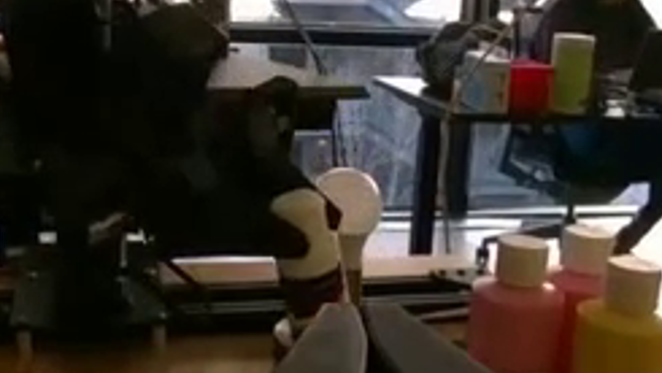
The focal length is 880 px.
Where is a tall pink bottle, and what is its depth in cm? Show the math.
Location: (517, 304)
Endpoints: (471, 309), (560, 309)
Span in the image = 560 − 471 = 89 px
Physical span ≈ 4.6 cm
Distance from the camera = focal length × physical span ÷ span in the image = 880 × 4.6 ÷ 89 = 45.5 cm
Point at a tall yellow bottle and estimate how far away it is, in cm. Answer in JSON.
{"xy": [625, 341], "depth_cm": 43.0}
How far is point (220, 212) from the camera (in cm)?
45.2
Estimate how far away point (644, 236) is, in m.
3.676
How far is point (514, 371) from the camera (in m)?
0.462
